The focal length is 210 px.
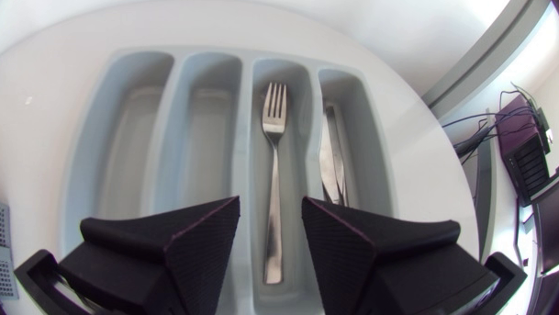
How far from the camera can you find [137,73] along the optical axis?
17.1 cm

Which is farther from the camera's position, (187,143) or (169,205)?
(187,143)

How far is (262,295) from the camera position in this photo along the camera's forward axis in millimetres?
151

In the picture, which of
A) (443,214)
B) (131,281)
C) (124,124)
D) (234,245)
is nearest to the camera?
(131,281)

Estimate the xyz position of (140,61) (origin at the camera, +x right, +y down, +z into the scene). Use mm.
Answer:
(-142, -96, 162)

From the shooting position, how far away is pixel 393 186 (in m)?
0.167

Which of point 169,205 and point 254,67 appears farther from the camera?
point 254,67

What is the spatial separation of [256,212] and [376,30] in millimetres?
507

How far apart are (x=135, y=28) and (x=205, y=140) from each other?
272 mm

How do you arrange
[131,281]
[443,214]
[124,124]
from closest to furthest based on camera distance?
[131,281] → [124,124] → [443,214]

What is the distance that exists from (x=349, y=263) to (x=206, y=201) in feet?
0.456

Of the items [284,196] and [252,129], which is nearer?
[284,196]

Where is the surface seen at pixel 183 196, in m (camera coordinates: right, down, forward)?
(-0.085, 0.036, 0.169)

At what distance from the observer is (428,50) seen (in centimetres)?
44.2

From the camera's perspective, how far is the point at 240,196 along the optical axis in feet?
0.530

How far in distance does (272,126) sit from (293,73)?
0.059 metres

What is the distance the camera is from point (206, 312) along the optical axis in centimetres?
7.5

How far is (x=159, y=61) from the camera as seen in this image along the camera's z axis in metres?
0.167

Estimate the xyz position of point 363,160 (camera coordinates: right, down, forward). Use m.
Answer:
(0.086, 0.003, 0.201)

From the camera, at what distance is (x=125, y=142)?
6.76 inches

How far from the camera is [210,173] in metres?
0.185

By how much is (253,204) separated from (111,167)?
0.488ft

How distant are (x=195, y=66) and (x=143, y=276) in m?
0.187
